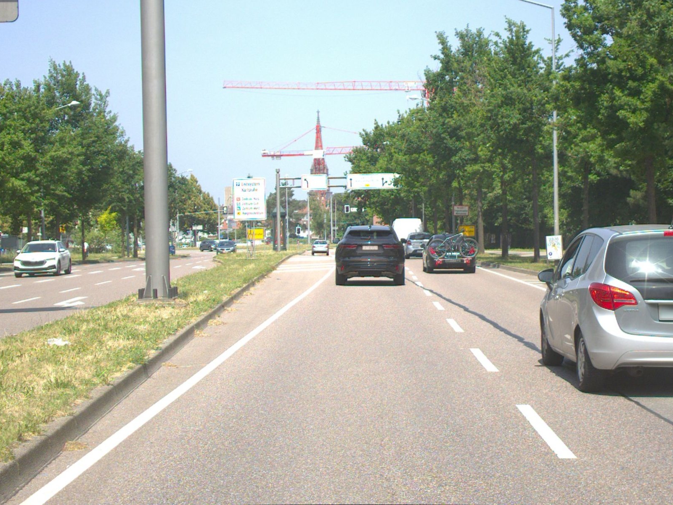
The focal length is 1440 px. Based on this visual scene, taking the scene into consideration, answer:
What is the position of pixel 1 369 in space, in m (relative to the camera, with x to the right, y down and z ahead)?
(-3.05, 1.06, 13.17)

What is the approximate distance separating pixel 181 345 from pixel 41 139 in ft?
202

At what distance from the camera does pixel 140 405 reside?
12510 mm

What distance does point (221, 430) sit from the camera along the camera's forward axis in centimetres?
1101

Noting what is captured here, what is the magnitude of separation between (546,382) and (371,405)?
265 centimetres

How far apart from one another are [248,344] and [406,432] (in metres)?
8.25

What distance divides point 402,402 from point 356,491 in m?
4.32

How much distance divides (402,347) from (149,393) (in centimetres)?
586

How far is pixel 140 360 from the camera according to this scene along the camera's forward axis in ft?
47.9

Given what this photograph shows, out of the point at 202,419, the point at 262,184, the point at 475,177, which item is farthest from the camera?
the point at 475,177

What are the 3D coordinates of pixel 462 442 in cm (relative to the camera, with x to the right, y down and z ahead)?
(93, 139, 1057)

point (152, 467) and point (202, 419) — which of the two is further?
point (202, 419)

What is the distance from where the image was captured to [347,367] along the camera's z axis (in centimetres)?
1602

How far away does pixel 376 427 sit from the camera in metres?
11.2

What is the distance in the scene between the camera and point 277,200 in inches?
2781

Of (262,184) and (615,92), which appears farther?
(262,184)

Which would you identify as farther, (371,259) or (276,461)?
(371,259)

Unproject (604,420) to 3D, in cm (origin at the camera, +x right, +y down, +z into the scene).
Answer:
(220, 137, 1181)

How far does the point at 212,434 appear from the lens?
35.5 feet

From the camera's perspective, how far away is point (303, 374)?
15340 millimetres

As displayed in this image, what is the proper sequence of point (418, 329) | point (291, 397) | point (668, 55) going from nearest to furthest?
point (291, 397) → point (418, 329) → point (668, 55)

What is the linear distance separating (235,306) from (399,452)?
1651 cm

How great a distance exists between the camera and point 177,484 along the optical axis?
8.79 m
